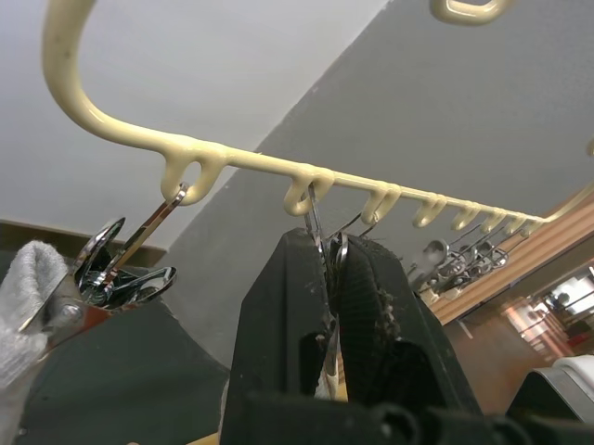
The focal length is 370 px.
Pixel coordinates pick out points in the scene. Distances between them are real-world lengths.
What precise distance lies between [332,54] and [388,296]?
37.55 inches

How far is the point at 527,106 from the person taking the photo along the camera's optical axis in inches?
25.76

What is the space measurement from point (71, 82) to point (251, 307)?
2.25 inches

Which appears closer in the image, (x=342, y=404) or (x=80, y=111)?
(x=342, y=404)

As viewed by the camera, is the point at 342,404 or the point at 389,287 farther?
the point at 389,287

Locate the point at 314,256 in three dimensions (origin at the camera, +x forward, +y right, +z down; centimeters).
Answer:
(8.2, 0.4, 0.8)

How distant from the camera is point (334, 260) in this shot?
89 millimetres

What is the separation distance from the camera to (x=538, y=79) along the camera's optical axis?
2.114 feet

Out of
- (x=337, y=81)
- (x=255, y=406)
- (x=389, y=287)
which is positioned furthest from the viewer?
(x=337, y=81)

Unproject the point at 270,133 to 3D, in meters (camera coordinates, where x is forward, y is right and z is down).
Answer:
(1.022, -0.067, -0.245)

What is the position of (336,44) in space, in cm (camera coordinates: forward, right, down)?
(90.3, 10.4, -43.8)

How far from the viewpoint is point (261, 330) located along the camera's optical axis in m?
0.07

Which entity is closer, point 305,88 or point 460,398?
point 460,398

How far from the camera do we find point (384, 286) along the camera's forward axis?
72 mm

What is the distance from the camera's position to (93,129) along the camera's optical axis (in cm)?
8.1

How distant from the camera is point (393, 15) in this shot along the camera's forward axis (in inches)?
31.28

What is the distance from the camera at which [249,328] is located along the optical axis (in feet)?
0.22

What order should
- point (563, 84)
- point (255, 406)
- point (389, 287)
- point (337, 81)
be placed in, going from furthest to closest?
1. point (337, 81)
2. point (563, 84)
3. point (389, 287)
4. point (255, 406)

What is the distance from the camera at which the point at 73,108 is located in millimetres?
75

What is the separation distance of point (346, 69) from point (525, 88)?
0.38 metres
